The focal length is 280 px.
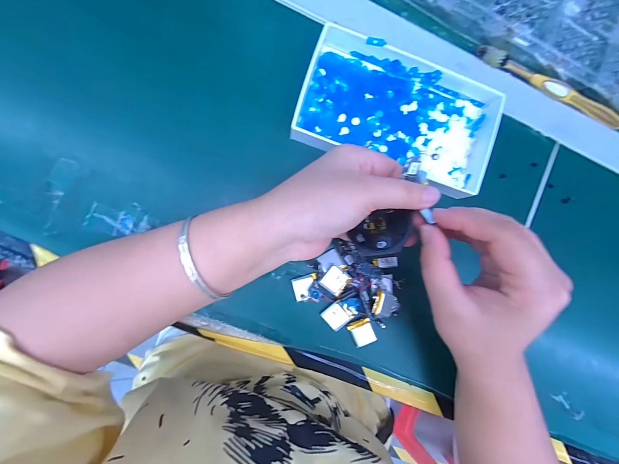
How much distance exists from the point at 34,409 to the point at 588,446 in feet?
1.56

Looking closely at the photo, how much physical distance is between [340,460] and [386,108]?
302mm

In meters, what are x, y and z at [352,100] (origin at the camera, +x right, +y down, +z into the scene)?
(0.040, -0.123, 0.261)

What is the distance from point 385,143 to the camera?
0.26 meters

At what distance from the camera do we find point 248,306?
0.845ft

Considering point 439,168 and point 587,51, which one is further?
point 587,51

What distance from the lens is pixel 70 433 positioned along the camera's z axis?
0.17m

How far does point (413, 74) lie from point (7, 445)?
375 mm

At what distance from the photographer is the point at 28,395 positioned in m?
0.15

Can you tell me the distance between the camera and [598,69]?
29.4cm

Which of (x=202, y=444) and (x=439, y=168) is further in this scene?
(x=439, y=168)

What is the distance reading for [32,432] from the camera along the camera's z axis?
0.477 feet

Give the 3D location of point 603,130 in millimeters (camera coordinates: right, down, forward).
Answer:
(324, -111, 306)

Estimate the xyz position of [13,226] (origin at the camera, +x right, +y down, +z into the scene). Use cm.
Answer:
(-24.2, -0.5, 22.8)

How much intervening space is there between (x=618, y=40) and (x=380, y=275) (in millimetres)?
359

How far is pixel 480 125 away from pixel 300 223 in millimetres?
220

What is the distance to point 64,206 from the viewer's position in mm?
234

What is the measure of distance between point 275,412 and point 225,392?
0.157 feet

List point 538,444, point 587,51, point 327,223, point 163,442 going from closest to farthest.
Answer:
1. point 327,223
2. point 163,442
3. point 538,444
4. point 587,51

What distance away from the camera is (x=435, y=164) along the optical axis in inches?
10.44

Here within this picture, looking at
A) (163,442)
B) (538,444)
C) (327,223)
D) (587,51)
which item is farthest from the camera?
(587,51)

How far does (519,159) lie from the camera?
0.30m
